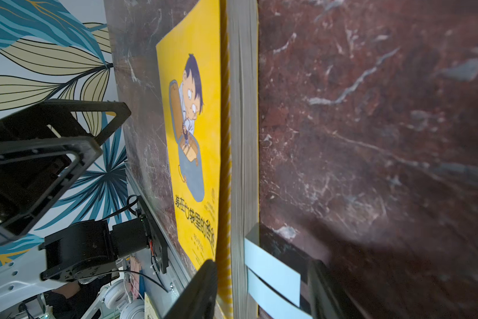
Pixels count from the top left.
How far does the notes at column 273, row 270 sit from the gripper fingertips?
Looks like 2.5 cm.
